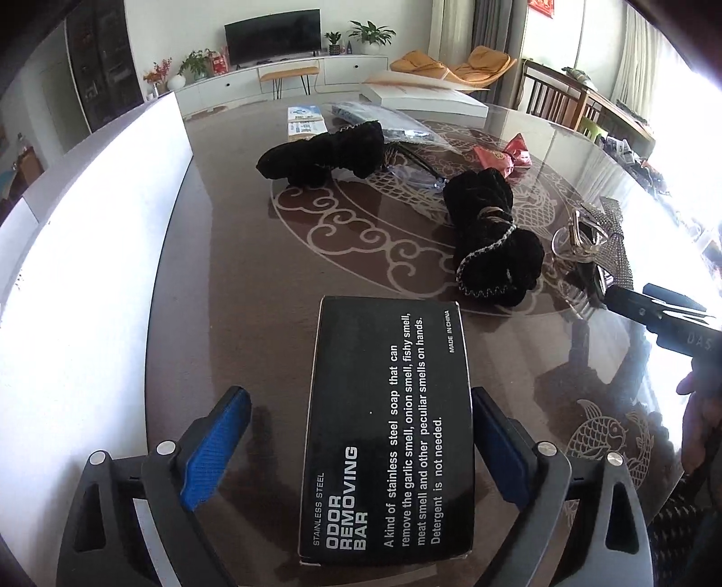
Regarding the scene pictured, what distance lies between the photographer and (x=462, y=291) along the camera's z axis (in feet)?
0.527

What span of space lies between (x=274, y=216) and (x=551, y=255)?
0.742 feet

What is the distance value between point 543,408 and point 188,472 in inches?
6.46

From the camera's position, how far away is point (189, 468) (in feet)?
0.196

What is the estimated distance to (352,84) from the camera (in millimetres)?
1998

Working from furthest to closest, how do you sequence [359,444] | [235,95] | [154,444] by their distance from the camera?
[235,95]
[154,444]
[359,444]

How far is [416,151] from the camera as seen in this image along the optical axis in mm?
264

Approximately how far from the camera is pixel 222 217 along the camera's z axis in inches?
7.97

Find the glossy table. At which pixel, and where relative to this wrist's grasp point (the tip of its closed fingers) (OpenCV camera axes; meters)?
(235, 289), offset (-0.074, -0.050, 0.033)

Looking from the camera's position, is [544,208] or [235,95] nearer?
[544,208]

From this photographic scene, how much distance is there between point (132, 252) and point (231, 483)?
14.9cm

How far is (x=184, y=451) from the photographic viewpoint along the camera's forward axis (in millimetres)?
65

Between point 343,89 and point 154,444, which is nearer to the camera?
point 154,444

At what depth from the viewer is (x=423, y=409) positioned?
3.64 inches

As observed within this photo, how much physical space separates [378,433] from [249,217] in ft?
0.611

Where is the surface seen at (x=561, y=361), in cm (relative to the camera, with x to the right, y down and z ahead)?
(12.9, 2.9, 13.6)

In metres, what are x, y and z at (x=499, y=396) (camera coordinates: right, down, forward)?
(0.076, 0.043, 0.127)

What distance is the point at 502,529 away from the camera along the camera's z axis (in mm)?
90
